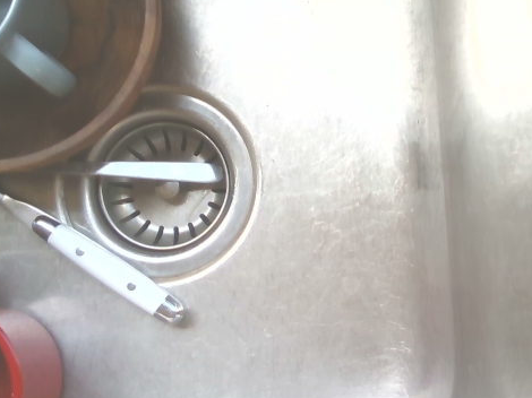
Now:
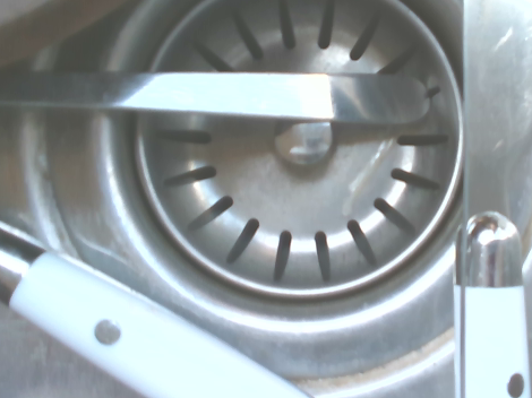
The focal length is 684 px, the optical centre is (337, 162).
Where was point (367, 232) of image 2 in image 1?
[195, 226]
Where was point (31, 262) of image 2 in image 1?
[55, 227]
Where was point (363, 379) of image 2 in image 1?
[175, 278]
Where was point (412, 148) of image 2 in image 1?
[215, 193]
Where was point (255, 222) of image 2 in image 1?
[149, 221]
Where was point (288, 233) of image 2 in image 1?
[162, 226]
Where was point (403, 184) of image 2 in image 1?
[210, 208]
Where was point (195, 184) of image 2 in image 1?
[124, 205]
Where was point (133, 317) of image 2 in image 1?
[89, 248]
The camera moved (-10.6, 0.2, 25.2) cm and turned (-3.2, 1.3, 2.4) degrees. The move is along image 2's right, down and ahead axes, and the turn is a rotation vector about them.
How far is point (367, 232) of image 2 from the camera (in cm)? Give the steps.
Same point in image 1: (195, 226)
Lens distortion: small
Without the rotation = (195, 226) rotated by (3.2, -1.3, -2.4) degrees = (181, 194)
Disparity in x = 181 - 367 = -186 px
Pixels from centre = 181 - 337 = -156 px
Depth = (focal length * move right - pixels from centre * move ahead) / disparity = (684 * (-10.6) - (-156) * 25.2) / (-186) = (-7250.4 - (-3931.2)) / (-186) = -3319.2 / (-186) = 17.8 cm
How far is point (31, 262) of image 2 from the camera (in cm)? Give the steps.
Same point in image 1: (55, 227)
Lens distortion: small
Without the rotation = (55, 227) rotated by (3.2, -1.3, -2.4) degrees = (40, 201)
Disparity in y = 201 - 262 = -61 px
Pixels from centre = 201 - 162 = 39 px
Depth = (focal length * move down - pixels from centre * move ahead) / disparity = (684 * 0.2 - 39 * 25.2) / (-61) = (136.8 - 982.8) / (-61) = -846 / (-61) = 13.9 cm
